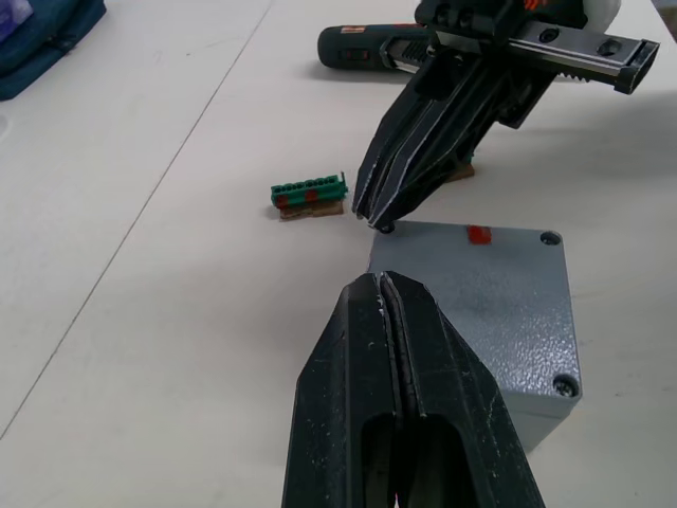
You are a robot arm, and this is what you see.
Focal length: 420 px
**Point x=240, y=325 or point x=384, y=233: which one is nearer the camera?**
point x=384, y=233

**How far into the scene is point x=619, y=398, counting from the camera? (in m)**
0.161 m

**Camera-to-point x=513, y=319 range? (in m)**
0.140 m

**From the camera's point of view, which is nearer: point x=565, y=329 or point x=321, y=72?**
point x=565, y=329

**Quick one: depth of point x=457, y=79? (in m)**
0.152 m

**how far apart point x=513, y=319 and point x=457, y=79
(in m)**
0.089 m

